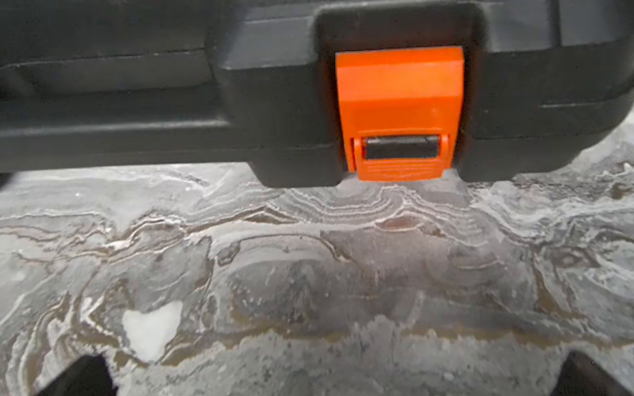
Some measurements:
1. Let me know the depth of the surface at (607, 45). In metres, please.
~0.112 metres
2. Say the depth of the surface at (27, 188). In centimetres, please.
~20.9 centimetres
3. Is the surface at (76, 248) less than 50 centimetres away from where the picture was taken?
Yes
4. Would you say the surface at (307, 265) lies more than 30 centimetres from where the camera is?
No
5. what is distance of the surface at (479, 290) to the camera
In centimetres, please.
~15.9 centimetres
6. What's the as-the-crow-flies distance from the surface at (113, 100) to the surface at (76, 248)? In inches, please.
~2.5 inches
